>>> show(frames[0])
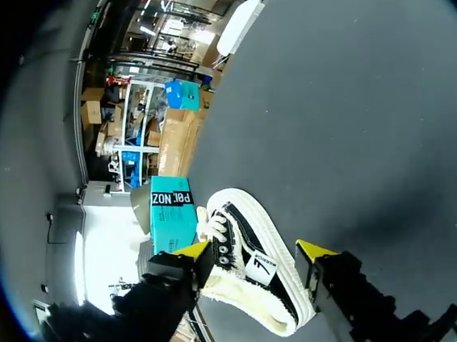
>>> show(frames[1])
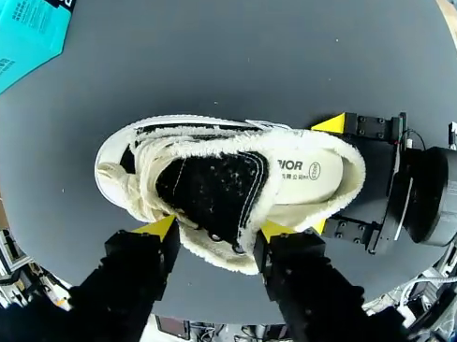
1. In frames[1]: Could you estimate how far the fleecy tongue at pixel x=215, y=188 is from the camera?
4.2 in
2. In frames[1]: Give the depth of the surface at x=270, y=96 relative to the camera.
7.4 in
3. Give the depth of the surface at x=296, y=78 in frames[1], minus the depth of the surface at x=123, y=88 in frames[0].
-70.9 in
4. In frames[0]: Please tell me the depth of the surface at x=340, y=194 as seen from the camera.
5.6 in
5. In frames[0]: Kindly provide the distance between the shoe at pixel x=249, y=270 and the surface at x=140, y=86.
105.4 in
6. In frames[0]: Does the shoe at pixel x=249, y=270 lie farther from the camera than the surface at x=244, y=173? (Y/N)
N
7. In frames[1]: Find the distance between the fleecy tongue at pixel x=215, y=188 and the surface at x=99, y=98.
8.1 in
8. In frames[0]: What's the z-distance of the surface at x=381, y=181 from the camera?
4.1 in
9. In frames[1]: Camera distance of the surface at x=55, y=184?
9.0 in
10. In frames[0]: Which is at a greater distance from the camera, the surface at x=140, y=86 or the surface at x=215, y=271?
The surface at x=140, y=86
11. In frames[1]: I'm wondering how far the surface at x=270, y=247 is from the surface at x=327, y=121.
5.6 in
